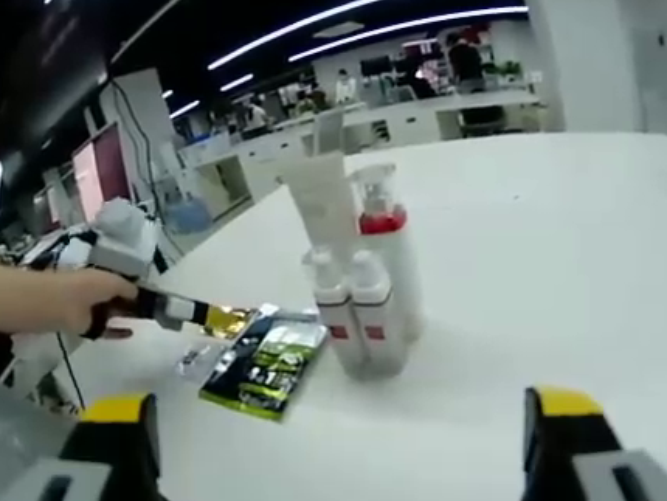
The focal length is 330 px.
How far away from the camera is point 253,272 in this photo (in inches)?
21.46

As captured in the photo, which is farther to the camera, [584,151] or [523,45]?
[523,45]

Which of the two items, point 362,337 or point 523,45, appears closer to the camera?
point 362,337

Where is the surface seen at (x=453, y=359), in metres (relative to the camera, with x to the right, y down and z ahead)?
(0.107, 0.097, 0.266)

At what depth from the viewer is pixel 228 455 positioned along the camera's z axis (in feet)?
0.763

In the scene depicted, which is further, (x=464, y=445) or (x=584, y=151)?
(x=584, y=151)

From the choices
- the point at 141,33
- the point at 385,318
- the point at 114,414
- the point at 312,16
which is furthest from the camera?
the point at 312,16

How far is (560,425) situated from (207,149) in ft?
12.898

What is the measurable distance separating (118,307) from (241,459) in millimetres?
194

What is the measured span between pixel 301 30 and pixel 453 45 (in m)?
2.694

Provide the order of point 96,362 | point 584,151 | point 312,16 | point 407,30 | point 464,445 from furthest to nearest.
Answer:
point 407,30 > point 312,16 > point 584,151 > point 96,362 > point 464,445

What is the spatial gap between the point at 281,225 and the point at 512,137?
77.7cm

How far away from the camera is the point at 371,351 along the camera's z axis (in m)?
0.267

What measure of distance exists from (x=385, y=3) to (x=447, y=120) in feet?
11.481

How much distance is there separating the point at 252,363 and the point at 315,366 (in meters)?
0.074

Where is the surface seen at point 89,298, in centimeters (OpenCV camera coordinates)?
(-22.9, 4.5, 23.9)

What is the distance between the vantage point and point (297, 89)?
16.728 ft

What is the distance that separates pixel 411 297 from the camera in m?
0.287

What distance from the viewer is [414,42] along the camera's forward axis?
4037 mm

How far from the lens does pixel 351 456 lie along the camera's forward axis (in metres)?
0.210

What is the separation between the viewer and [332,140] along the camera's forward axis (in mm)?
2066

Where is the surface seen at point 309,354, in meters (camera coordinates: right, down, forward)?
(-0.025, 0.107, 0.323)

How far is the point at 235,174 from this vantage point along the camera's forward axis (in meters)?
3.950
